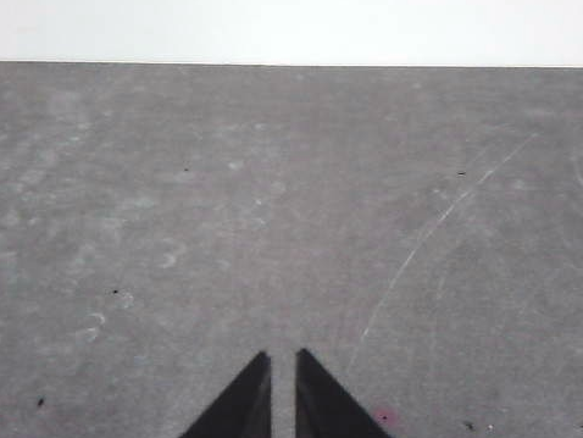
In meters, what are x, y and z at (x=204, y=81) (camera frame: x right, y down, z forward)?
(-0.102, -0.161, 0.649)

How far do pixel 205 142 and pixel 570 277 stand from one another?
317 millimetres

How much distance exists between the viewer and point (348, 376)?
0.271 metres

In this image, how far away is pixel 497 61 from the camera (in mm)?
688

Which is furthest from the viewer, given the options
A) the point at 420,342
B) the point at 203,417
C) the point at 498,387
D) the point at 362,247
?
the point at 362,247

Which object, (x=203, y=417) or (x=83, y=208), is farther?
(x=83, y=208)

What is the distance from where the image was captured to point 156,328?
29.6cm

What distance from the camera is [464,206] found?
1.362 feet

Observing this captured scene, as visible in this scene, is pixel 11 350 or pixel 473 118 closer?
pixel 11 350

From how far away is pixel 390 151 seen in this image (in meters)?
0.496

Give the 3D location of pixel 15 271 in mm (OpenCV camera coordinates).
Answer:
(-170, 32, 336)

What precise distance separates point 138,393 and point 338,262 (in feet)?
0.487

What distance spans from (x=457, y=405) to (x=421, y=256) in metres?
0.120

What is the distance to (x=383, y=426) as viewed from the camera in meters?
0.246

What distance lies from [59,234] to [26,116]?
9.19 inches

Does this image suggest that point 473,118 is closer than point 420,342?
No

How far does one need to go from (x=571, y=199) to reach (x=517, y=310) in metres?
0.156

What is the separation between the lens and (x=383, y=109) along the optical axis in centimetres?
58.5

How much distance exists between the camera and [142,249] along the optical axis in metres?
0.359

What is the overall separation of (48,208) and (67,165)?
70mm

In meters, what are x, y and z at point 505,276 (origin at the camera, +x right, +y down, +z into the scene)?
(0.132, 0.036, 0.343)

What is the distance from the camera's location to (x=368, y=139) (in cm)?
51.6

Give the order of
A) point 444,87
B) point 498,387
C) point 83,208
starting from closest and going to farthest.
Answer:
point 498,387 < point 83,208 < point 444,87
